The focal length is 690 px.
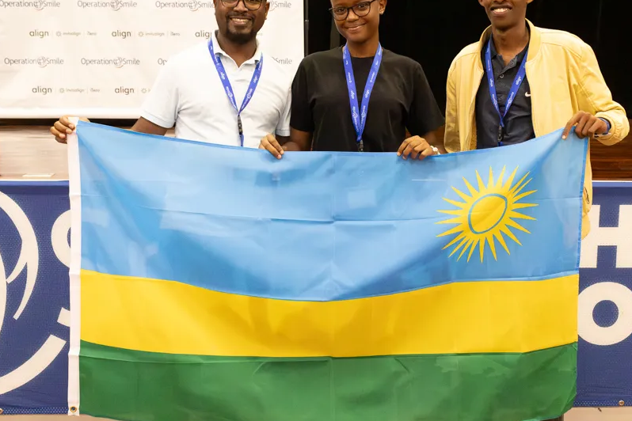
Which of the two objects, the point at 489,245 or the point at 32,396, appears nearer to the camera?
the point at 489,245

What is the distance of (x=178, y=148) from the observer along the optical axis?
2245 mm

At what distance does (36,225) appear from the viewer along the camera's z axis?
267 cm

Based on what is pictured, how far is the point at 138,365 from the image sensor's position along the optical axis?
227 centimetres

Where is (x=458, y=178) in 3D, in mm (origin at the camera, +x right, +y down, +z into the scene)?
(463, -104, 2227)

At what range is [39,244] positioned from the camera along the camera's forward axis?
2.68m

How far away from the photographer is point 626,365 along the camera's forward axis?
2.78m

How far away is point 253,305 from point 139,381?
0.45 meters

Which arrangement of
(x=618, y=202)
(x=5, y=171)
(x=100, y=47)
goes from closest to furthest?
(x=618, y=202) < (x=5, y=171) < (x=100, y=47)

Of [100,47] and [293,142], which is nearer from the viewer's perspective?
[293,142]

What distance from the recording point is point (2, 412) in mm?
2768

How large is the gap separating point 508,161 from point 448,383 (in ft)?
2.48

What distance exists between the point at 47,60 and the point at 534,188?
6.35 metres

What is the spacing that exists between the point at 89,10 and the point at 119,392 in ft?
19.0

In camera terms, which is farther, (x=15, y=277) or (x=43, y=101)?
(x=43, y=101)

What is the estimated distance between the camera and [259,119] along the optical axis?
239cm

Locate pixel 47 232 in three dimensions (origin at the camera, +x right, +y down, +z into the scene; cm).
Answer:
(-103, 8, 267)

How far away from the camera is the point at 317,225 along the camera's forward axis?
88.8 inches

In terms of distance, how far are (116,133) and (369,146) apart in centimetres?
83

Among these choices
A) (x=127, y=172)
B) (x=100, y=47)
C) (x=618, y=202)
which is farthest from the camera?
(x=100, y=47)

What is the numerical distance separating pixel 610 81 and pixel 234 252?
8.05 m

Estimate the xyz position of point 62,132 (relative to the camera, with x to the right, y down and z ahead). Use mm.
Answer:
(-815, -251, 2235)

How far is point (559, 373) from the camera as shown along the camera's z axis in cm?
232
